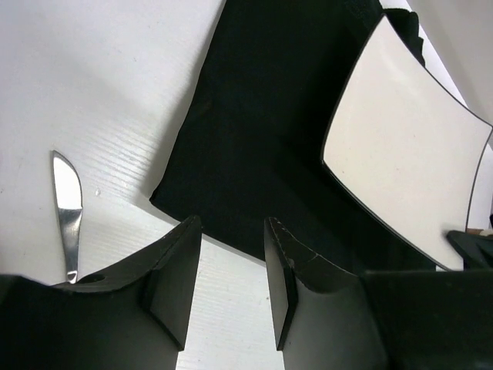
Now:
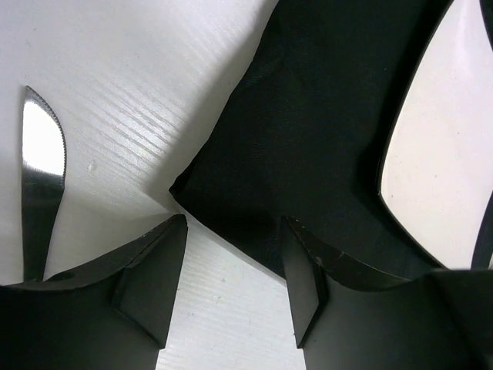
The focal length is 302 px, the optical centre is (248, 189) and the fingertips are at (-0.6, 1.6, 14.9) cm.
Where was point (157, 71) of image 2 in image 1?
[129, 126]
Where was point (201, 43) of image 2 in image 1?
[155, 101]
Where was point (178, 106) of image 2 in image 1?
[147, 145]
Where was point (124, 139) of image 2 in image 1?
[115, 172]
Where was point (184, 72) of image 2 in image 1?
[147, 123]
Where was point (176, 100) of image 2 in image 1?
[145, 141]
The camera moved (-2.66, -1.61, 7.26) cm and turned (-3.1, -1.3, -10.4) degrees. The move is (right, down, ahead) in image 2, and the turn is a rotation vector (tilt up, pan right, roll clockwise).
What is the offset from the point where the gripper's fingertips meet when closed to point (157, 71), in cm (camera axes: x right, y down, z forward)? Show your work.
In image 1: (129, 126)
Lens distortion: small, but the parallax is too slight for a reliable depth
Depth by eye ≈ 13.4 cm
Right of the camera = (x − centre x) × depth ÷ focal length = (157 − 248) × 13.4 ÷ 302 = -4.0 cm
Down from the camera = (y − centre y) × depth ÷ focal length = (71 − 189) × 13.4 ÷ 302 = -5.2 cm
From the fingertips = (right, down, depth) − fingertips = (-4.0, -5.2, 13.4) − (-0.6, 1.6, 14.9) = (-3.4, -6.8, -1.5) cm
Between the fingers? no
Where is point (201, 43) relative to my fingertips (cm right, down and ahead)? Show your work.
In image 1: (155, 101)
Lens distortion: small
With the camera's turn undone = (155, 101) rotated by (3.1, 1.3, 10.4) degrees = (180, 69)
Disparity in y = 69 − 43 = 26 px
Pixels from centre = 69 − 189 = -120 px
Depth = (focal length × move down − pixels from centre × move ahead) ÷ disparity = (302 × (-1.61) − (-120) × 7.26) ÷ 26 = (-486.22 − (-871.2)) ÷ 26 = 384.98 ÷ 26 = 14.8 cm
Right of the camera = (x − centre x) × depth ÷ focal length = (201 − 248) × 14.8 ÷ 302 = -2.3 cm
Down from the camera = (y − centre y) × depth ÷ focal length = (43 − 189) × 14.8 ÷ 302 = -7.2 cm
From the fingertips = (right, down, depth) − fingertips = (-2.3, -7.2, 14.8) − (-0.6, 1.6, 14.9) = (-1.7, -8.8, -0.1) cm
Between the fingers? no
